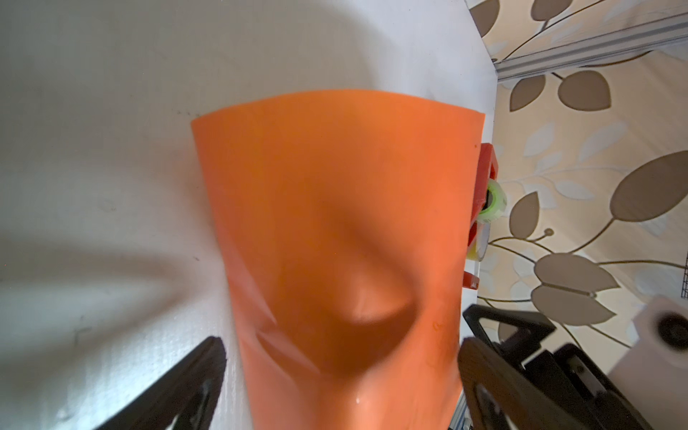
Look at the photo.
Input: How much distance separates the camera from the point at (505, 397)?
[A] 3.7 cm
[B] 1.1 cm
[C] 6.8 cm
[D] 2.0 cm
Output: [C] 6.8 cm
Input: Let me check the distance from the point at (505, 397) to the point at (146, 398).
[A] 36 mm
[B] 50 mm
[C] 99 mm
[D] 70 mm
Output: [C] 99 mm
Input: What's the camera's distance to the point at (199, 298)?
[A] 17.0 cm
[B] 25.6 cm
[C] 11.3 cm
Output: [C] 11.3 cm
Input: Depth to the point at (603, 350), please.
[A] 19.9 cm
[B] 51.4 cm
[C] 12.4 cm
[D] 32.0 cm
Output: [B] 51.4 cm
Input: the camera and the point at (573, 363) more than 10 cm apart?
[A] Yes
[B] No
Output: [A] Yes
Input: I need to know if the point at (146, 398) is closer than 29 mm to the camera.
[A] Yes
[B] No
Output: [B] No
